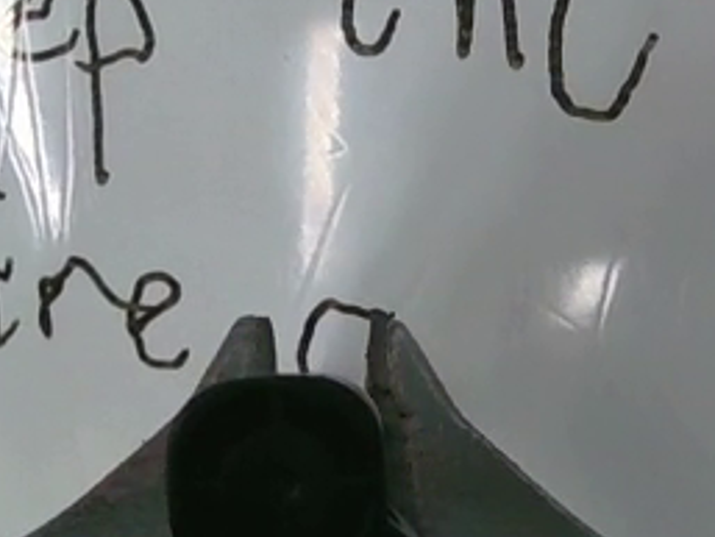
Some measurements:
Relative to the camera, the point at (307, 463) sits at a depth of 3.3 in.
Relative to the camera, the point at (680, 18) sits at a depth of 6.8 in.
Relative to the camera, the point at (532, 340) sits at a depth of 7.8 in.
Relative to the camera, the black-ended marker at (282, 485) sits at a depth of 3.3 in.
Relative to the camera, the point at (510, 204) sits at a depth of 7.6 in.
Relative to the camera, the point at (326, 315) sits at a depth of 8.5 in.
